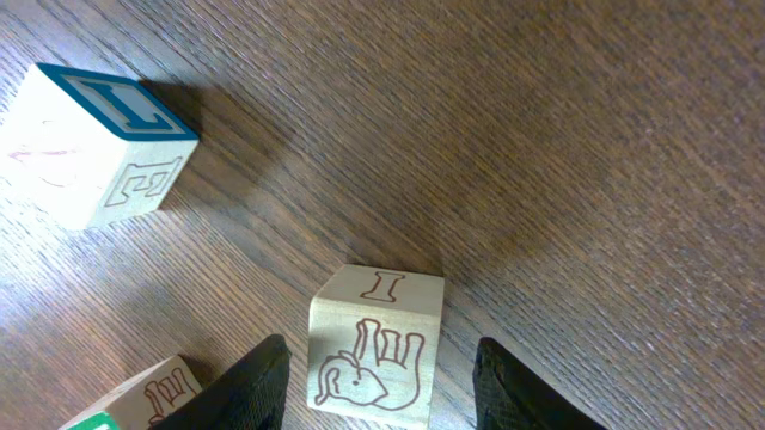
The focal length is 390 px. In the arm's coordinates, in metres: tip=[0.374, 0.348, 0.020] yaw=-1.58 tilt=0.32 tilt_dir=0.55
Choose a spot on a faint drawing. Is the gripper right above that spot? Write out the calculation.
Faint drawing: at (352, 370)
Where the gripper would land: (378, 356)
Gap right in the picture: about -0.005 m
Gap up in the picture: about -0.001 m
Picture right, in the arm's axes = (cos(yaw), sin(yaw)) = (cos(-1.58), sin(-1.58)) = (-0.009, -1.000)
Picture up, in the arm's axes = (-sin(yaw), cos(yaw)) = (1.000, -0.009)
Move = gap right * picture right + gap up * picture up = -0.005 * (-0.009, -1.000) + (-0.001) * (1.000, -0.009) = (-0.001, 0.005) m
Target = tip + move = (0.374, 0.348) + (-0.001, 0.005) = (0.373, 0.353) m
Distance to move = sqrt((-0.001)^2 + 0.005^2) = 0.005 m
Lined up (within 0.02 m)? 0.005 < 0.02, so yes
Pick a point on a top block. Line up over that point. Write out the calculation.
Top block: at (97, 145)
Where the gripper would land: (378, 356)
Gap right in the picture: about -0.068 m
Gap up in the picture: about 0.050 m
Picture right, in the arm's axes = (cos(yaw), sin(yaw)) = (cos(-1.58), sin(-1.58)) = (-0.009, -1.000)
Picture up, in the arm's axes = (-sin(yaw), cos(yaw)) = (1.000, -0.009)
Move = gap right * picture right + gap up * picture up = -0.068 * (-0.009, -1.000) + 0.050 * (1.000, -0.009) = (0.051, 0.068) m
Target = tip + move = (0.374, 0.348) + (0.051, 0.068) = (0.425, 0.416) m
Distance to move = sqrt(0.051^2 + 0.068^2) = 0.085 m
Lined up before the move (within 0.02 m)? 0.085 >= 0.02, so no
